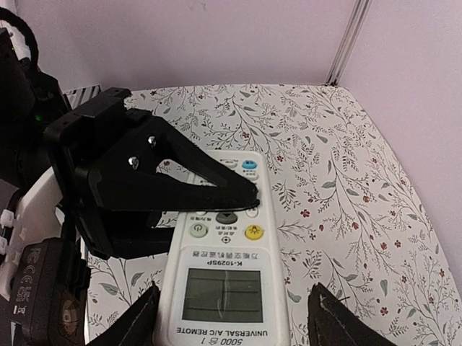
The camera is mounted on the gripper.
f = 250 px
The remote control @ x=224, y=292 sits 1.1 cm from the gripper's fingertips.
